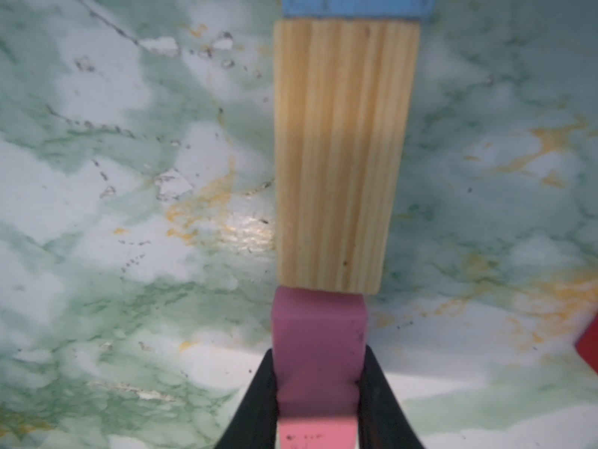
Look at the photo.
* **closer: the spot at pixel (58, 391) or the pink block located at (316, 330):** the pink block located at (316, 330)
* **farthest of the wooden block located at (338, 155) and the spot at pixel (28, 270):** the spot at pixel (28, 270)
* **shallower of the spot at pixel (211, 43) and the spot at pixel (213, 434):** the spot at pixel (211, 43)
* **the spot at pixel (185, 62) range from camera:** 6.8 centimetres
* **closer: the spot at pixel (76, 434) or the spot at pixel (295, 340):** the spot at pixel (295, 340)
